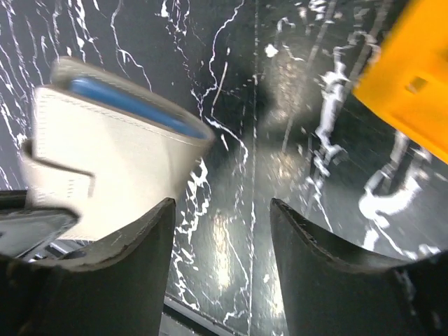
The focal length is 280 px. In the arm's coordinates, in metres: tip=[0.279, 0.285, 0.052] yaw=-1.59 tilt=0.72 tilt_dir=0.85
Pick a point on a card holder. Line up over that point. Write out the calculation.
Card holder: pixel (134, 161)
Spot straight below the gripper: (260, 177)
Offset right in the image ≈ -0.034 m
Offset up in the image ≈ 0.028 m
Image right, in the arm's axes = (cos(yaw), sin(yaw)) = (cos(-1.59), sin(-1.59)) = (-0.019, -1.000)
Image up, in the arm's axes = (-sin(yaw), cos(yaw)) = (1.000, -0.019)
Move = offset right × image right + offset up × image up = -0.034 × (-0.019, -1.000) + 0.028 × (1.000, -0.019) = (0.029, 0.033) m
Goal = tip + move = (0.279, 0.285) + (0.029, 0.033) = (0.308, 0.318) m
Length of the move = √(0.029² + 0.033²) = 0.044 m
Already lined up (within 0.02 m)? 0.044 ≥ 0.02, so no
